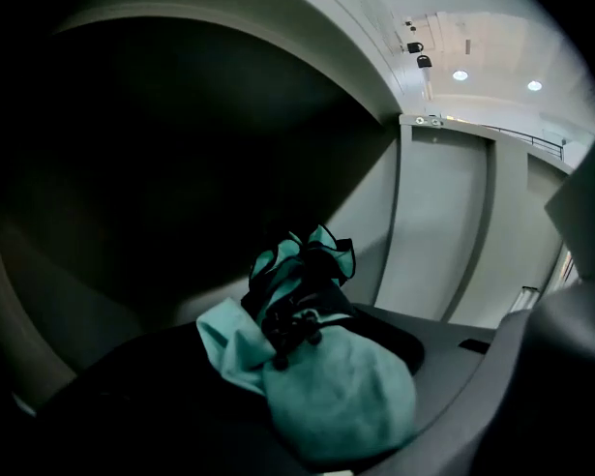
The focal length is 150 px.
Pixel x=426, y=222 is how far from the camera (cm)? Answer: 12.5 centimeters
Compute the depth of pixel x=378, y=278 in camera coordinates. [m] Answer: 0.168 meters
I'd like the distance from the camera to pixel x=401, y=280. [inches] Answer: 6.0 inches
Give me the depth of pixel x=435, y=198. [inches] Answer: 4.5 inches
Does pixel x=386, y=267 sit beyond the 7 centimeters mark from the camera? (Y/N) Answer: Y
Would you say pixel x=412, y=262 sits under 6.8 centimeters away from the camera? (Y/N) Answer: N
